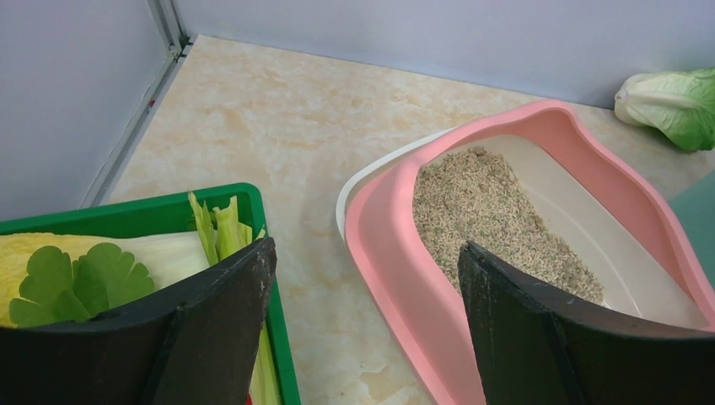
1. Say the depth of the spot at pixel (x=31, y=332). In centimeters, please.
Its depth is about 4.2 cm.
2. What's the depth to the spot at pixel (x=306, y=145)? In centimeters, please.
Roughly 48.3 cm from the viewpoint.
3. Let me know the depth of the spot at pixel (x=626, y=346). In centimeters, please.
Its depth is about 5.3 cm.
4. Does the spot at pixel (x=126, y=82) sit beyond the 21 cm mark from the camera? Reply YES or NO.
YES
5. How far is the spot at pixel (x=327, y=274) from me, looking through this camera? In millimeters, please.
Estimated at 396 mm.
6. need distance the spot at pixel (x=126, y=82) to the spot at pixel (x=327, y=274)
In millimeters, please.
About 394 mm apart.
